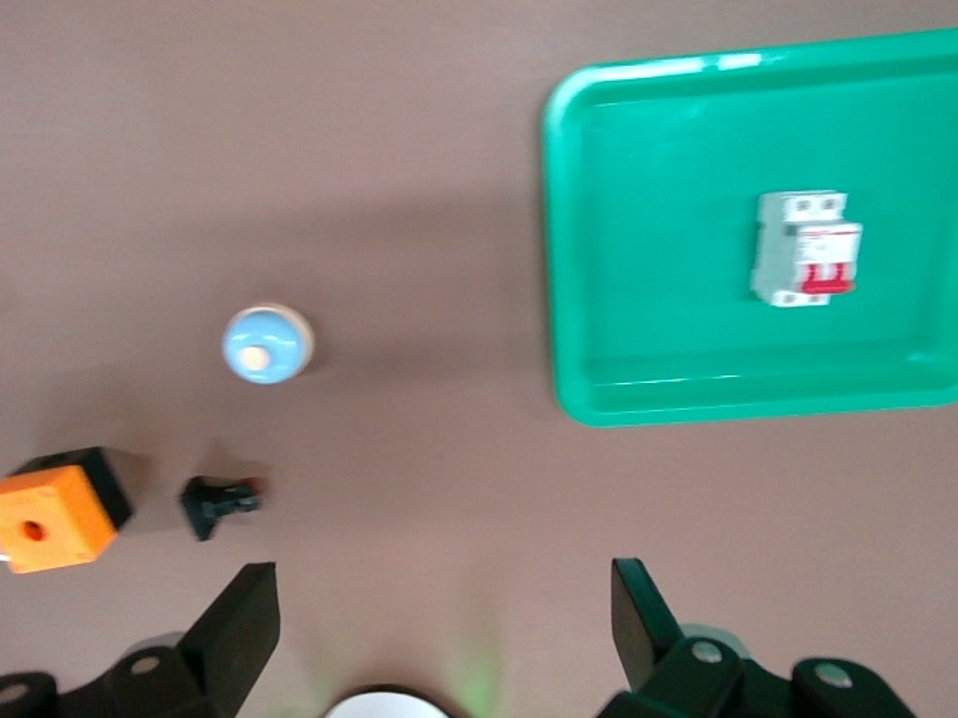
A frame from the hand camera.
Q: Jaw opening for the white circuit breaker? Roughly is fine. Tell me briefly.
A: Around 66 mm, I'd say.
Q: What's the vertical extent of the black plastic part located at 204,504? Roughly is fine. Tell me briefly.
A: Its top is 34 mm up.
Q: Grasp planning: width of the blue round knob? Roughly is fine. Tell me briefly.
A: Something like 63 mm.
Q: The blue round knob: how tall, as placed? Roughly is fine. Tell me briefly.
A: I'd say 41 mm.
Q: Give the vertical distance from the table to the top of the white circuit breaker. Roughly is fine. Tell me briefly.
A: It reaches 70 mm.
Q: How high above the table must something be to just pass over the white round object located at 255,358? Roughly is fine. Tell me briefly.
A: Its top is 41 mm up.
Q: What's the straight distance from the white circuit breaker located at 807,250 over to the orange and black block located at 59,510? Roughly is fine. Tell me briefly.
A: It comes to 591 mm.
